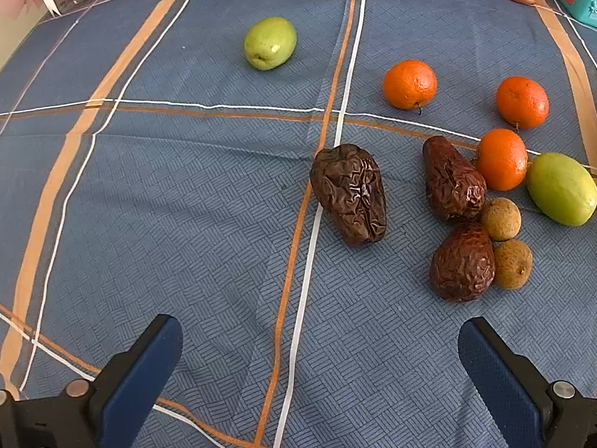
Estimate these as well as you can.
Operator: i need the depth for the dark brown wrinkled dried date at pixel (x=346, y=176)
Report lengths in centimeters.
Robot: 16.7 cm
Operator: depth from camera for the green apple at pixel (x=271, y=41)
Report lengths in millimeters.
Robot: 218 mm
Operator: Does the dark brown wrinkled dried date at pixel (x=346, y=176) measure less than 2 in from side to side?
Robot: Yes
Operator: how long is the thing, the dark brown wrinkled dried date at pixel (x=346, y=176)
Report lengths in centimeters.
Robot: 5.3 cm
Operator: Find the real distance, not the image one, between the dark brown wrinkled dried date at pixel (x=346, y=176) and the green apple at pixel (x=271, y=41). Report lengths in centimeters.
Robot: 12.9 cm
